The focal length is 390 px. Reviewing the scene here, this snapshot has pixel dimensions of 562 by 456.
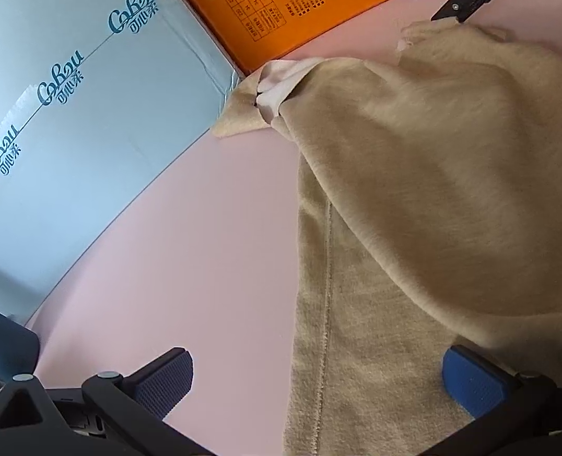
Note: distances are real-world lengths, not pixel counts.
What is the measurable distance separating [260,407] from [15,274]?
36.6cm

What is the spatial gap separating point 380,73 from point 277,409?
0.818 ft

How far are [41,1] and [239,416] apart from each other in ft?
1.280

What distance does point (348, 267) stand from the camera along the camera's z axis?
0.215 m

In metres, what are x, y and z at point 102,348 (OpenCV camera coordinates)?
(-0.155, 0.099, 0.299)

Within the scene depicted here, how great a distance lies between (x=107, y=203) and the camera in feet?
1.340

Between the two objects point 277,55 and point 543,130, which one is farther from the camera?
point 277,55

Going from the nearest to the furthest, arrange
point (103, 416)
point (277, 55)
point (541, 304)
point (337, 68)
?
point (103, 416)
point (541, 304)
point (337, 68)
point (277, 55)

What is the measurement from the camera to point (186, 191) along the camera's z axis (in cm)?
36.4

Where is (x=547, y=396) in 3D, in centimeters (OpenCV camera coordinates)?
(6.4, 4.0, 7.3)

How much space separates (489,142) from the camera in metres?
0.196

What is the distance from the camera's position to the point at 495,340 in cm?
12.5

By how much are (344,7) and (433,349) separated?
422 mm

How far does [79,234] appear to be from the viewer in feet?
1.343

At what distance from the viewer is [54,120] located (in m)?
0.338

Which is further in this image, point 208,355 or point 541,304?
point 208,355

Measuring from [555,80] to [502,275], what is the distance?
0.470 ft

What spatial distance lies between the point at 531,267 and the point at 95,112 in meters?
0.389

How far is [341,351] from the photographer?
0.186 meters

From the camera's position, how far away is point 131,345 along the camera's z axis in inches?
10.98

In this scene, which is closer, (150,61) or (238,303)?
(238,303)

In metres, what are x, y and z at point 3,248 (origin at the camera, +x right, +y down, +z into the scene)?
(-0.319, 0.014, 0.365)

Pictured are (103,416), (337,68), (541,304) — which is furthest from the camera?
(337,68)
